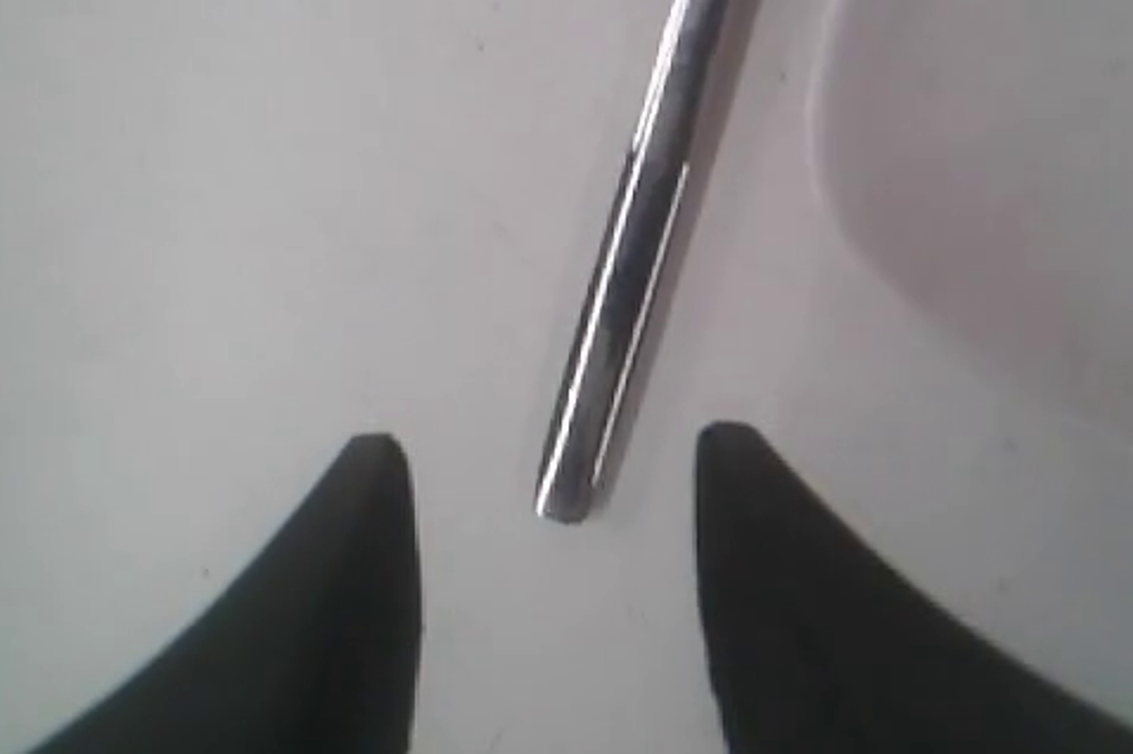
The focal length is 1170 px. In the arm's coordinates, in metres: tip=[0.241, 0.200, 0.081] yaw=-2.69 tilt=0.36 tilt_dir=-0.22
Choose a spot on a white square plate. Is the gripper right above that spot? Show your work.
White square plate: at (1077, 110)
Spot straight below the gripper: (653, 431)
Offset right in the picture ≈ 0.058 m
Offset up in the picture ≈ 0.052 m
Picture right, in the arm's axes = (cos(yaw), sin(yaw)) = (cos(-2.69), sin(-2.69)) = (-0.900, -0.436)
Picture up, in the arm's axes = (-sin(yaw), cos(yaw)) = (0.436, -0.900)
Move = offset right × picture right + offset up × picture up = 0.058 × (-0.900, -0.436) + 0.052 × (0.436, -0.900) = (-0.030, -0.072) m
Goal = tip + move = (0.241, 0.200) + (-0.030, -0.072) = (0.211, 0.128) m
Length of the move = √((-0.030)² + (-0.072)²) = 0.078 m
Lined up (within 0.02 m)? 0.078 ≥ 0.02, so no
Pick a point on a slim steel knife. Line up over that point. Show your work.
Slim steel knife: at (662, 207)
Spot straight below the gripper: (653, 431)
Offset right in the picture ≈ 0.000 m
Offset up in the picture ≈ 0.036 m
Picture right, in the arm's axes = (cos(yaw), sin(yaw)) = (cos(-2.69), sin(-2.69)) = (-0.900, -0.436)
Picture up, in the arm's axes = (-sin(yaw), cos(yaw)) = (0.436, -0.900)
Move = offset right × picture right + offset up × picture up = 0.000 × (-0.900, -0.436) + 0.036 × (0.436, -0.900) = (0.016, -0.032) m
Goal = tip + move = (0.241, 0.200) + (0.016, -0.032) = (0.257, 0.168) m
Length of the move = √(0.016² + (-0.032)²) = 0.036 m
Lined up already (within 0.02 m)? 0.036 ≥ 0.02, so no
